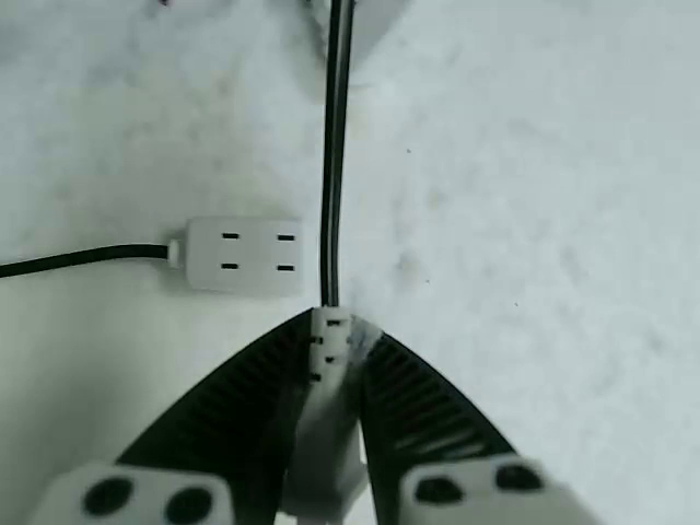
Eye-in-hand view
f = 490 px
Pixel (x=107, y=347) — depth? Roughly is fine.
The range from the camera to pixel (x=107, y=347) is 201 mm.
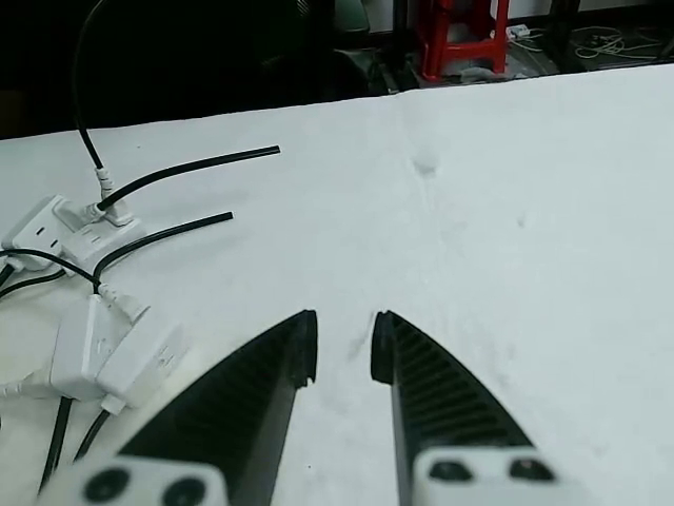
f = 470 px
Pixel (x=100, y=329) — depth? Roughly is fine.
The range from the camera to pixel (x=100, y=329) is 250 mm.
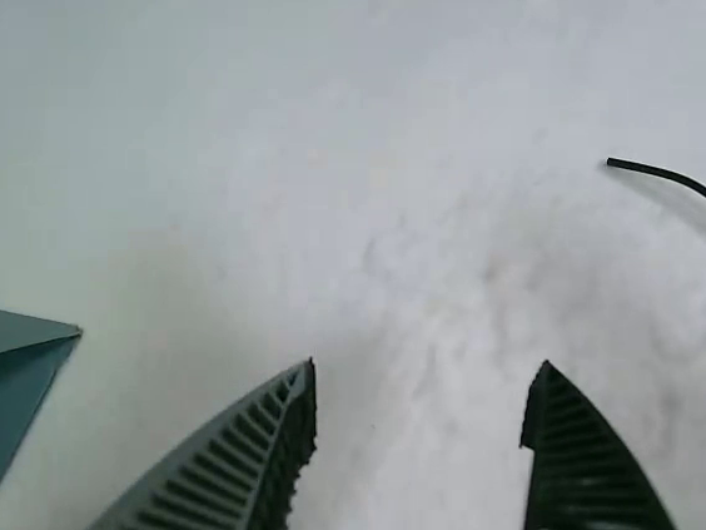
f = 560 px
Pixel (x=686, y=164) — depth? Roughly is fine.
The range from the camera to pixel (x=686, y=164) is 242 mm.
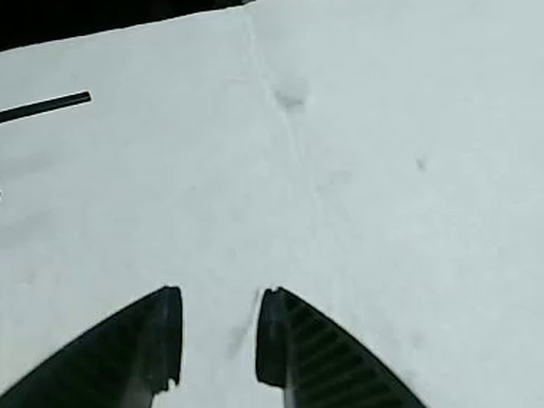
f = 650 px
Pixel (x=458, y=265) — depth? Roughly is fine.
The range from the camera to pixel (x=458, y=265) is 291 mm.
